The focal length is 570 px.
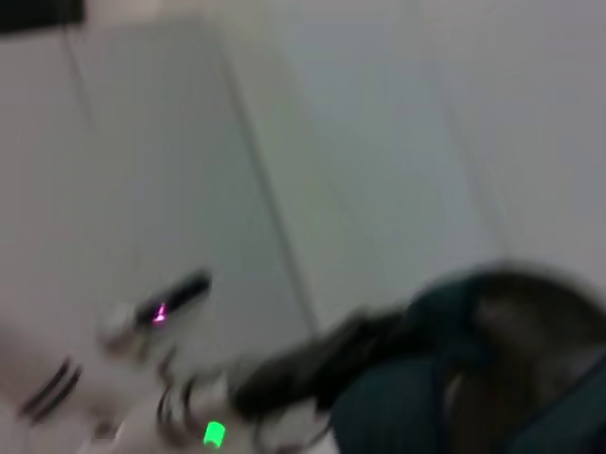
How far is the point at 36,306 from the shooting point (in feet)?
3.983

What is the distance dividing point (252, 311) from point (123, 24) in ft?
2.381

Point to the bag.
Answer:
(473,370)

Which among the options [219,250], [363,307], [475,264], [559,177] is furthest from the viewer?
[219,250]

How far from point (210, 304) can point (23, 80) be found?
633 millimetres

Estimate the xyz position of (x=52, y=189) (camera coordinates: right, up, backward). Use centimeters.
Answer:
(-55.2, 8.5, -124.3)

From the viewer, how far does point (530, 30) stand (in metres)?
0.597

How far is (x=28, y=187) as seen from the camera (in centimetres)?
123.1

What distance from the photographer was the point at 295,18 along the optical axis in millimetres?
1003

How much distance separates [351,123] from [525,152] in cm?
35.6

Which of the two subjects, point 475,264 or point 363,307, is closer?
point 475,264

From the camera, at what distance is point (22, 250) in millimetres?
1216

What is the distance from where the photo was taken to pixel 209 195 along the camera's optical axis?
1.339 metres

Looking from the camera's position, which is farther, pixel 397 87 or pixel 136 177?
pixel 136 177

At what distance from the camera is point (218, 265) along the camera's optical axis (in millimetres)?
1329

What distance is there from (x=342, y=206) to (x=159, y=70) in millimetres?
594

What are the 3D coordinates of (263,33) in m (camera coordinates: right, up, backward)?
(-0.089, 0.384, -1.130)

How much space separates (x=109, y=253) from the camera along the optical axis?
1.264 metres
